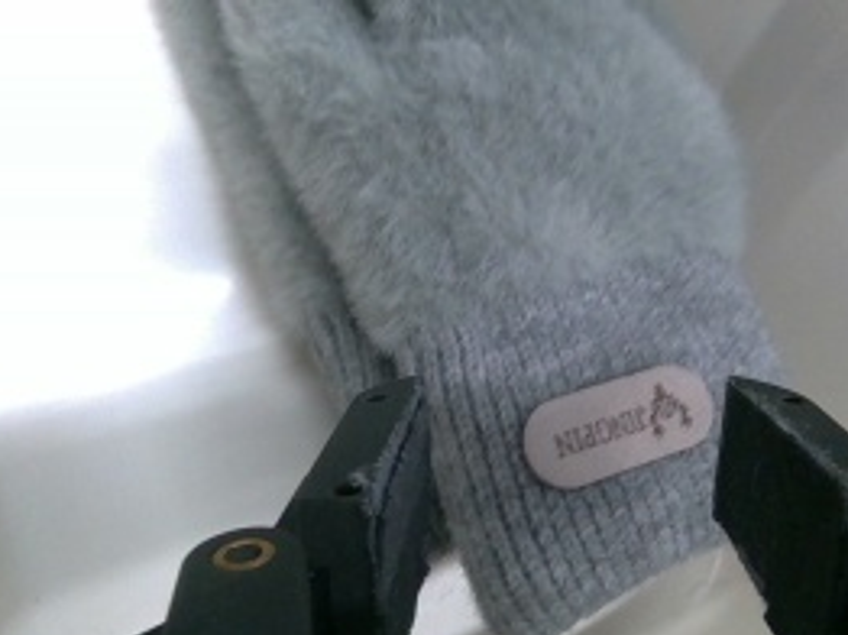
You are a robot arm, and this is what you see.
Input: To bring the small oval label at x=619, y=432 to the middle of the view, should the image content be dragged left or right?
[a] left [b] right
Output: [a] left
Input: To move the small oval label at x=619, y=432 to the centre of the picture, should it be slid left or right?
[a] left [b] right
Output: [a] left
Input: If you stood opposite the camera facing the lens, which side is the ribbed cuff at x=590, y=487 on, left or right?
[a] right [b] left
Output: [b] left
